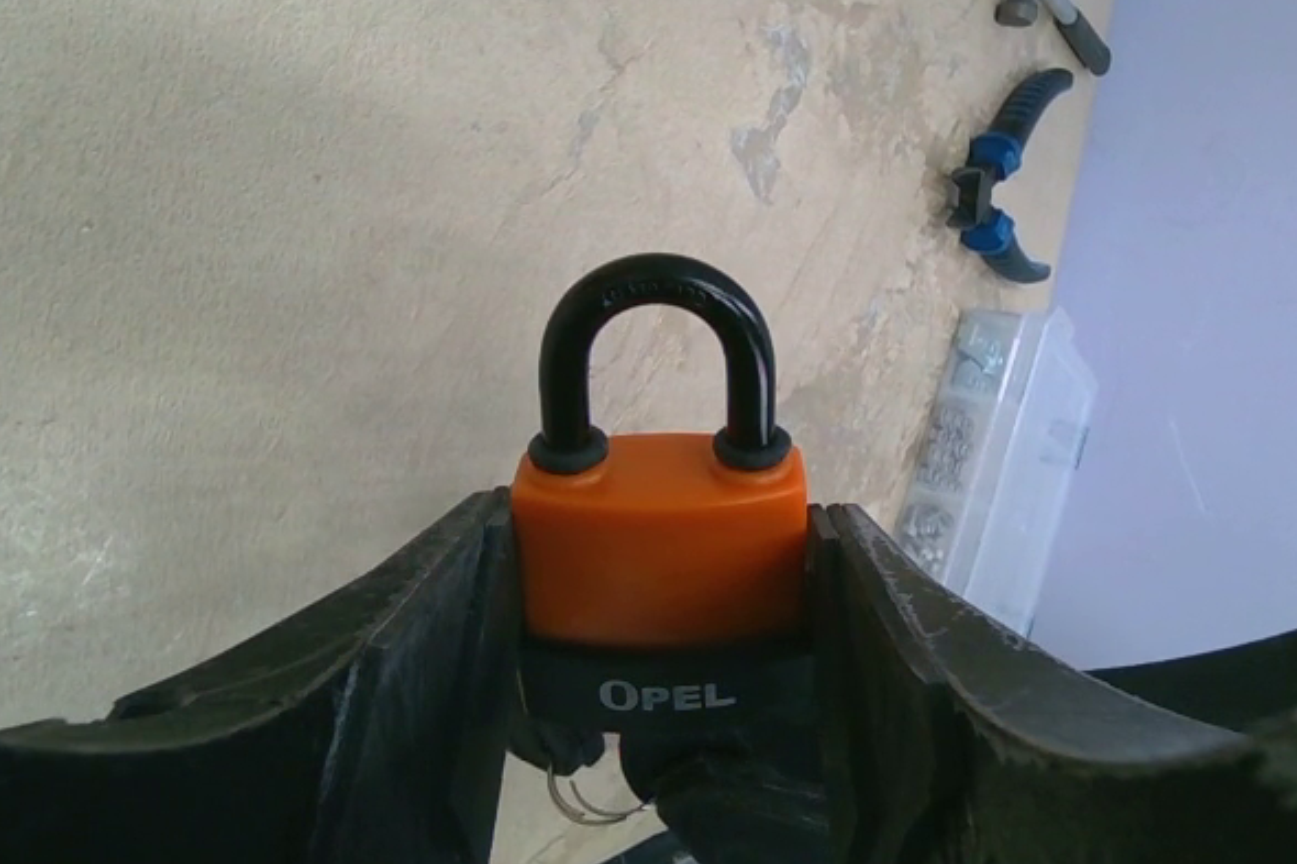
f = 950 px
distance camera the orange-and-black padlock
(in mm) 126
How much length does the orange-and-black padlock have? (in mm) 67
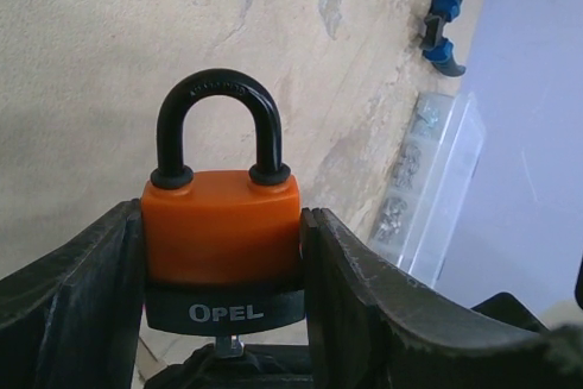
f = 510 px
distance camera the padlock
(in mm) 127
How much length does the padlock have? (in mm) 70
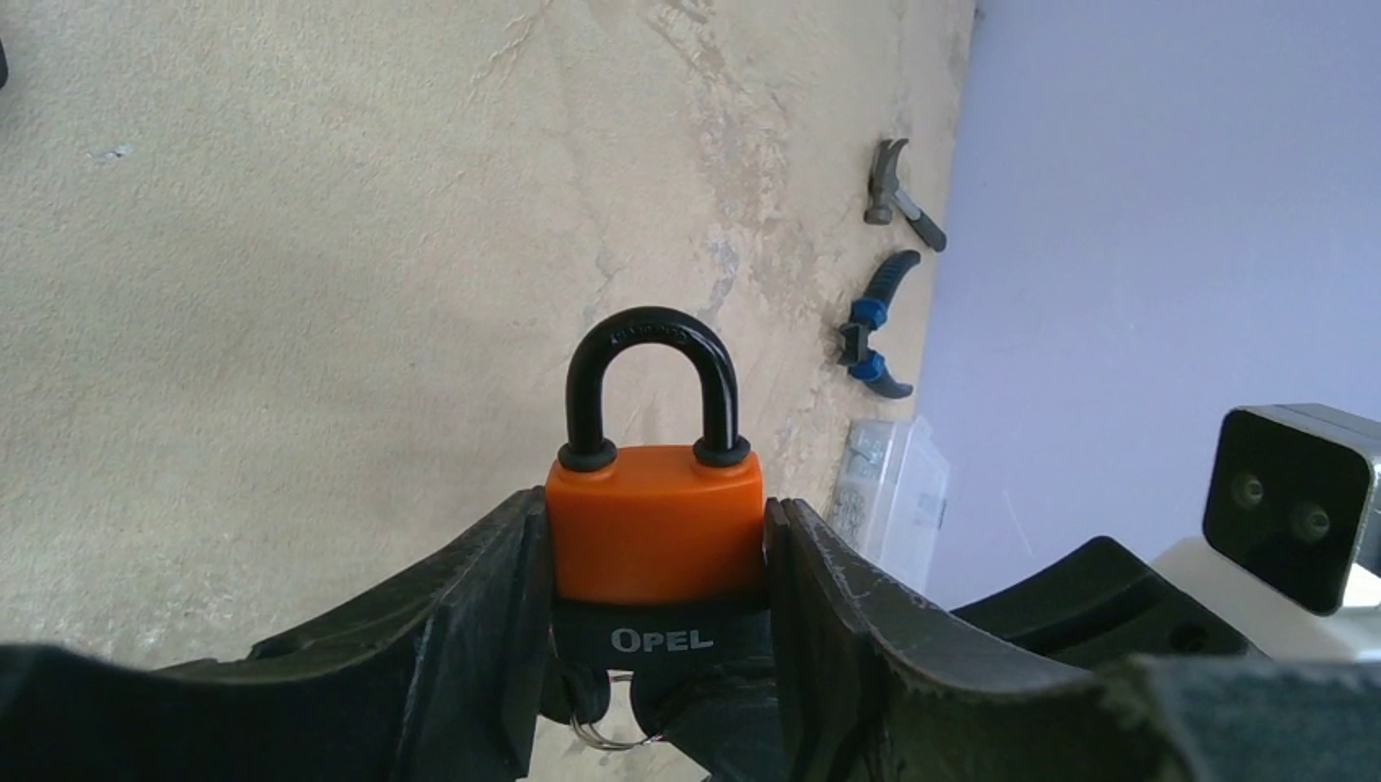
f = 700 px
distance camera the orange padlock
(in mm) 129
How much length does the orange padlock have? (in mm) 57
